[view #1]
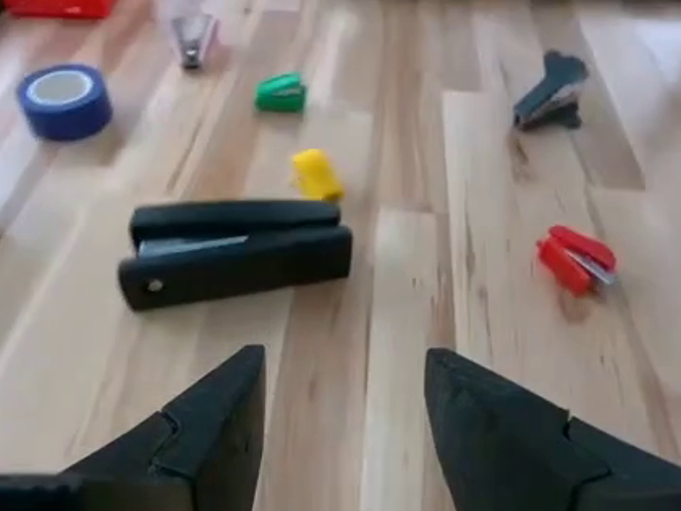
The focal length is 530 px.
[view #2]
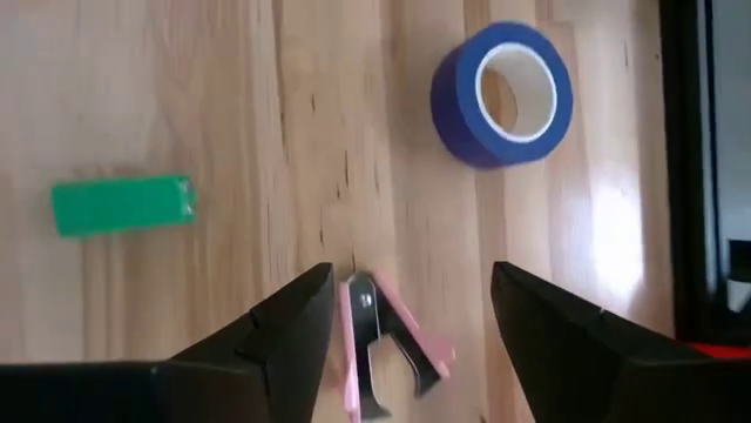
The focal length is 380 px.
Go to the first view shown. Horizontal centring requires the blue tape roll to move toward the right.
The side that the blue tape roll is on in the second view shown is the right.
